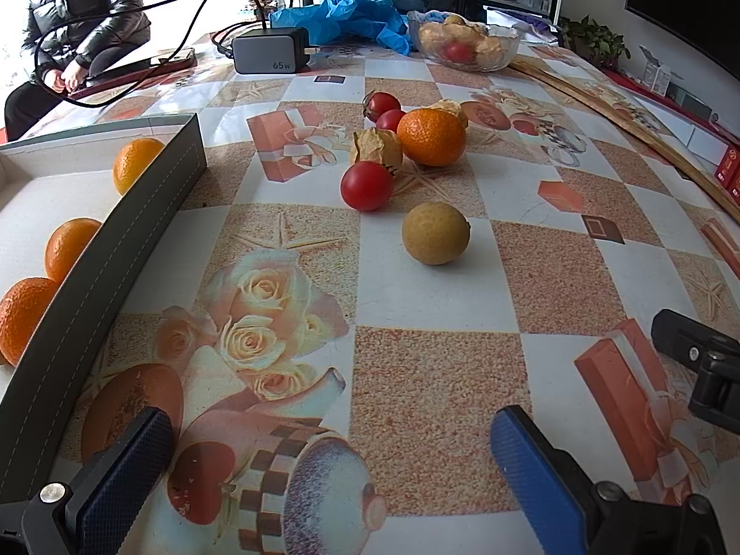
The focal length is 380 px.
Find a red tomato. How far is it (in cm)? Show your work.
Pixel: (365, 186)
Edge pixels: (340, 185), (393, 185)
Span in pixels = 393 − 340 = 53 px
True span ≈ 2.5 cm
Distance = focal length × true span / span in pixels = 380 × 2.5 / 53 = 17.9 cm
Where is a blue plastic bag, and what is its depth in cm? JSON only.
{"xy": [344, 13], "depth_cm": 32.3}
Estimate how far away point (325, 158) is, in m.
0.208
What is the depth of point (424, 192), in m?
0.188
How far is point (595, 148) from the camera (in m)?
0.232
